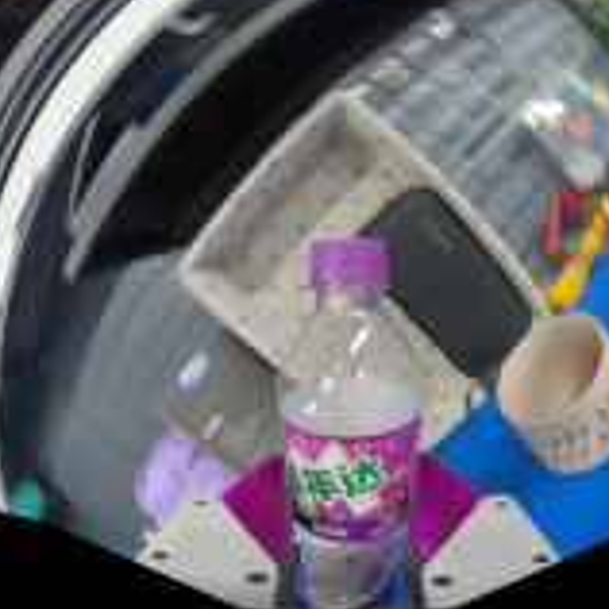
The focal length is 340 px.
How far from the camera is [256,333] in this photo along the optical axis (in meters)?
0.338

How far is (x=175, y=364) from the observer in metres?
0.641

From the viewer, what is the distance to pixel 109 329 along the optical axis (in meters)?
0.641

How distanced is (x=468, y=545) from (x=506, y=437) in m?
0.256

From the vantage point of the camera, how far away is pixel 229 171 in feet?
1.753

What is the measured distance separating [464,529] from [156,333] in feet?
2.149

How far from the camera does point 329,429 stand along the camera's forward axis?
97 mm

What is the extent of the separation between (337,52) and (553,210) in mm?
398

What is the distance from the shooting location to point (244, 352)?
408mm

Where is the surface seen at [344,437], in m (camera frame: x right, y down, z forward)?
(0.011, 0.040, 0.096)

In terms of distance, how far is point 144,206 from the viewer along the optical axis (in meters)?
0.357

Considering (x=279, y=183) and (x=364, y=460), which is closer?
(x=364, y=460)

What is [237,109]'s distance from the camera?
35.9 centimetres

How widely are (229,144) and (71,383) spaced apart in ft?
2.298

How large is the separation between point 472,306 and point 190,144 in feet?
1.156

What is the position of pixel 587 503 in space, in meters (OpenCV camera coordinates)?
(0.194, 0.142, 0.138)

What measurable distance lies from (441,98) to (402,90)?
5.3cm

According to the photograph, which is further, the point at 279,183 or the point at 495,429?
the point at 279,183

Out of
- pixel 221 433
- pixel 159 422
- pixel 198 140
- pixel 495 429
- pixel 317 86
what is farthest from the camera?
pixel 159 422

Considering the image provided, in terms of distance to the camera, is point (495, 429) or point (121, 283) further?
point (121, 283)

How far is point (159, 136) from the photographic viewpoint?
263 millimetres

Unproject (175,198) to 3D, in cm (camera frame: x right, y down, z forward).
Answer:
(-18.6, -14.9, 43.7)

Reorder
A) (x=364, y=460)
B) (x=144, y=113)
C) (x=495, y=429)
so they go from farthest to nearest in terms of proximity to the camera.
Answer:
(x=144, y=113)
(x=495, y=429)
(x=364, y=460)
